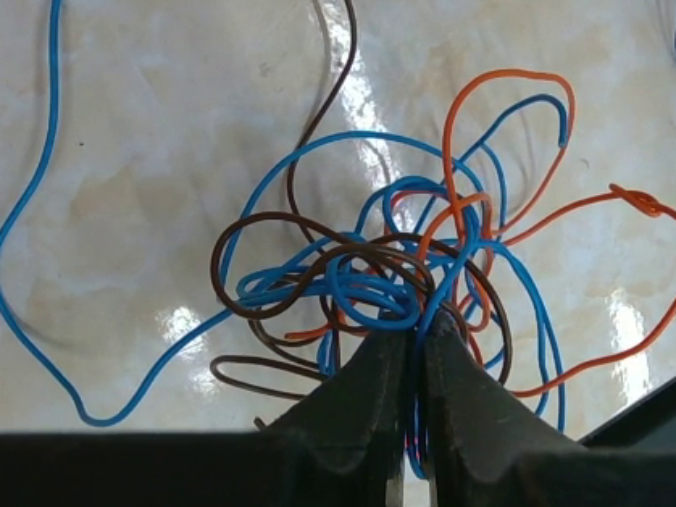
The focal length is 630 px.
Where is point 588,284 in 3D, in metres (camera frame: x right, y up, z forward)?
(0.107, -0.014, 0.259)

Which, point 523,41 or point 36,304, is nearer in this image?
point 36,304

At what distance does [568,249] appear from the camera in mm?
250

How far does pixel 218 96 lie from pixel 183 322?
7.0cm

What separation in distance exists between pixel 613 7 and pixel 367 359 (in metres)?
0.19

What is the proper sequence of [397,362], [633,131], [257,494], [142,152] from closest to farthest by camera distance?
1. [257,494]
2. [397,362]
3. [142,152]
4. [633,131]

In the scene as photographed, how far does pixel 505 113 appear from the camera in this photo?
224 millimetres

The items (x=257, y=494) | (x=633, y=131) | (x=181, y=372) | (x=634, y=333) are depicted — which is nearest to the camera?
(x=257, y=494)

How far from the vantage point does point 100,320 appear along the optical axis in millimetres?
193

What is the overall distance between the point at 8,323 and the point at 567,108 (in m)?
0.20

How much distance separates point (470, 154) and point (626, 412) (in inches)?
6.24

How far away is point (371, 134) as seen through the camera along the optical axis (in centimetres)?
20.7

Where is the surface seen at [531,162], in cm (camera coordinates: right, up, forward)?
(7.4, 3.5, 23.3)

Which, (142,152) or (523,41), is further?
(523,41)

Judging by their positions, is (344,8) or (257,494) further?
(344,8)

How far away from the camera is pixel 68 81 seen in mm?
175

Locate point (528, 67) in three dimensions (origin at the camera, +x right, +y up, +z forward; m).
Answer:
(0.069, 0.068, 0.222)

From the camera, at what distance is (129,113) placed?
18.2cm

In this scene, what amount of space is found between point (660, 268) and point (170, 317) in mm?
210

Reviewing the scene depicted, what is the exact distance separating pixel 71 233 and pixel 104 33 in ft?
0.18

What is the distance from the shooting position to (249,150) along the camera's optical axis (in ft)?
0.64

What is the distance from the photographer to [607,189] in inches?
9.83

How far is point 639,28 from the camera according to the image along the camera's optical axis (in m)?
0.23
